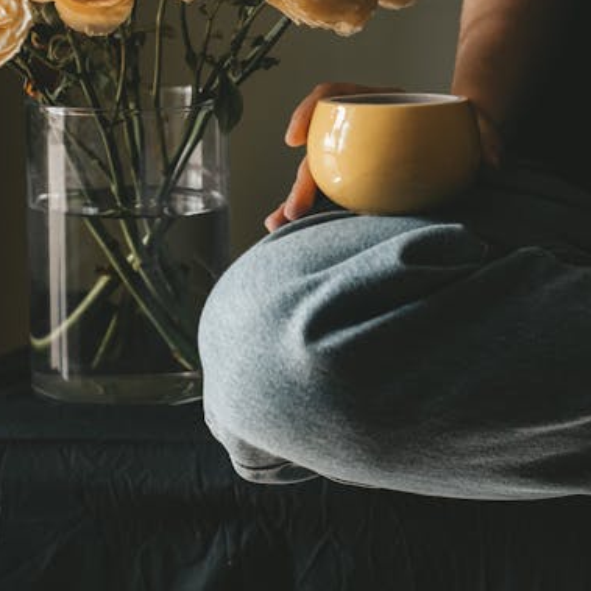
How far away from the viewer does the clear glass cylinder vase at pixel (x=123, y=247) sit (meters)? Approx. 1.30 meters.
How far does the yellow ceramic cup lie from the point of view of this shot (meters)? Approx. 1.21 meters.
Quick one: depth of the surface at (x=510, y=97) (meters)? Approx. 1.44 meters.
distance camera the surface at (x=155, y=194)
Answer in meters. Approx. 1.30 meters.
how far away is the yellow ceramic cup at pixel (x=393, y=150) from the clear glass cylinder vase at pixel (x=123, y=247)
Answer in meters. Approx. 0.20 meters.
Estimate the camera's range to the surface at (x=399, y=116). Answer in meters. Approx. 1.21 meters.
